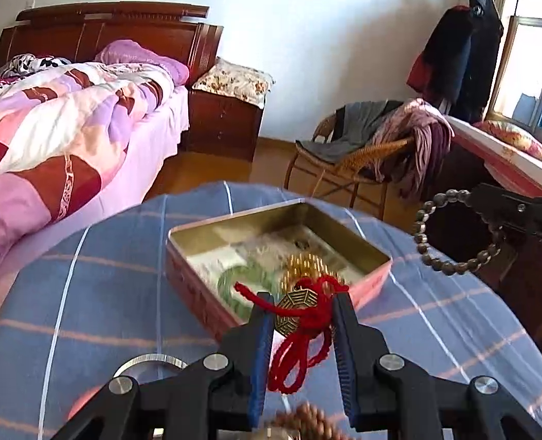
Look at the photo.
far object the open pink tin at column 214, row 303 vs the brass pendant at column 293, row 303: The open pink tin
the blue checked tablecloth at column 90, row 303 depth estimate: 24.2 centimeters
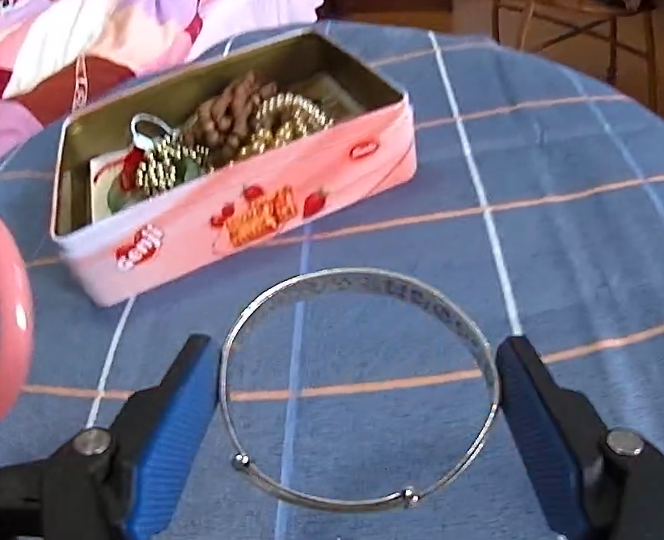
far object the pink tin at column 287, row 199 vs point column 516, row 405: The pink tin at column 287, row 199
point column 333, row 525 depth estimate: 15.4 centimeters
